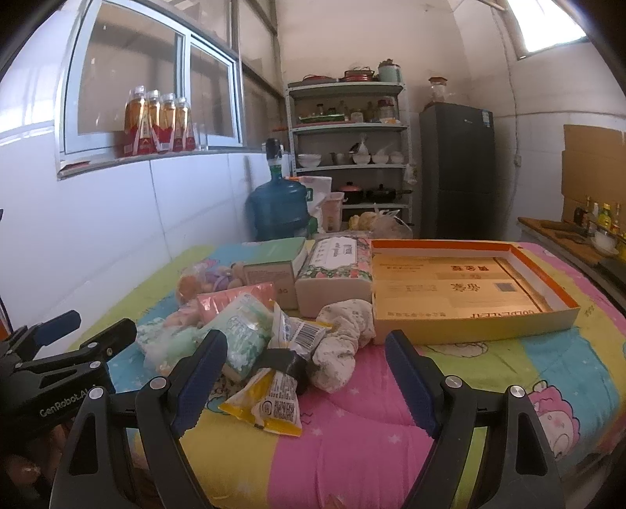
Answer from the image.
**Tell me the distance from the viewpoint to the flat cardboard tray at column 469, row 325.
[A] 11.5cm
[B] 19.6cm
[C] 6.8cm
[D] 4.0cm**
[B]

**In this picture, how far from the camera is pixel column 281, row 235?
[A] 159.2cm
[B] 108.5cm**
[B]

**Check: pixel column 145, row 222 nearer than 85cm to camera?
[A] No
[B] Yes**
[B]

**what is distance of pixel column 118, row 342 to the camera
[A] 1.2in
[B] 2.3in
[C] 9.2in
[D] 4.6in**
[D]

